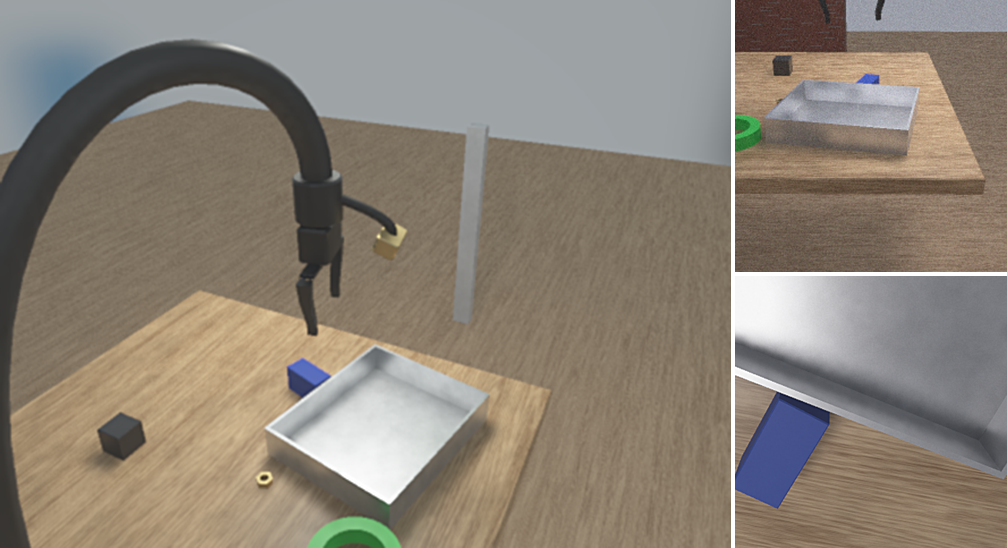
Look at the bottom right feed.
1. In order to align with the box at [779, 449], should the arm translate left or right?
Left.
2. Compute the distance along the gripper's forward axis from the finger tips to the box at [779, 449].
13.5 cm.
